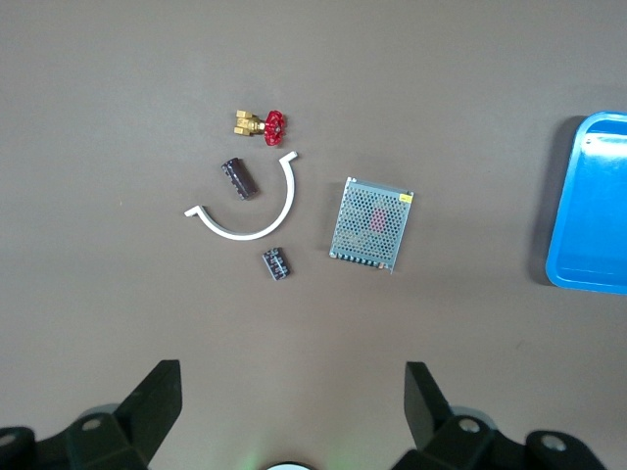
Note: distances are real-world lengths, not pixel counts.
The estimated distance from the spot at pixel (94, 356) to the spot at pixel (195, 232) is 302 millimetres.
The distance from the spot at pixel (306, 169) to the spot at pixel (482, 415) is 525 millimetres.
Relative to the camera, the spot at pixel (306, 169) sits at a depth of 598 millimetres.
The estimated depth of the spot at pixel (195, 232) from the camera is 624 millimetres.
